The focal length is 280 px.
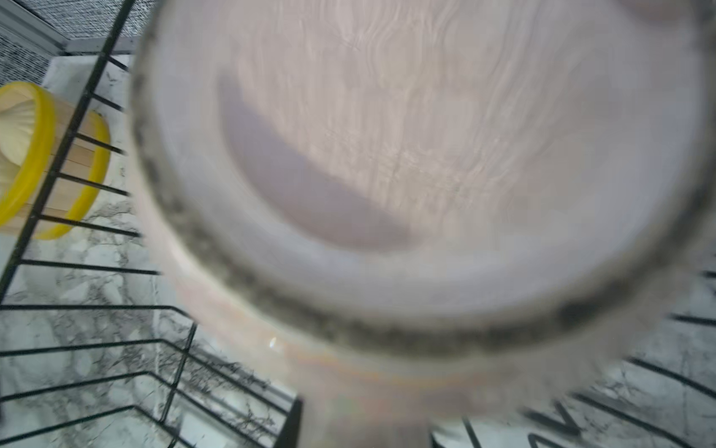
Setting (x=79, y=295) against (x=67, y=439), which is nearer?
(x=67, y=439)

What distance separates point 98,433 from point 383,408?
35.1cm

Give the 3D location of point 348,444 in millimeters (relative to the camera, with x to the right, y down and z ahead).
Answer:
(-2, 44, 62)

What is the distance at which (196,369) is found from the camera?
9.99 inches

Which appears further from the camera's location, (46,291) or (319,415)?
(46,291)

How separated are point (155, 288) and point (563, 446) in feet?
1.140

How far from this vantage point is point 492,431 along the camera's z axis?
0.179 m

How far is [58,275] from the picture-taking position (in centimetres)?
33.3

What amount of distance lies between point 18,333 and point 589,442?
0.555 m

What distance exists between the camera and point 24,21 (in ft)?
1.313

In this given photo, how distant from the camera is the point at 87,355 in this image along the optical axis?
0.967 feet

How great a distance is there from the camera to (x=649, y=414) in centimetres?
16.0

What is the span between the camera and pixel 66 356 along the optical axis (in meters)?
0.303

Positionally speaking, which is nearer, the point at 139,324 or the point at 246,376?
the point at 246,376

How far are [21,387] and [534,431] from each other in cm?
49.6

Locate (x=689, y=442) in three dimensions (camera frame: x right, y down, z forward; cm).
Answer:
(17.2, 10.5, 15.4)

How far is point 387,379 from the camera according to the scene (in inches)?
3.31

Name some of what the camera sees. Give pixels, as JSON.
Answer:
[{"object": "pale pink mug", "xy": [421, 141]}, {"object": "dish rack", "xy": [53, 168]}]
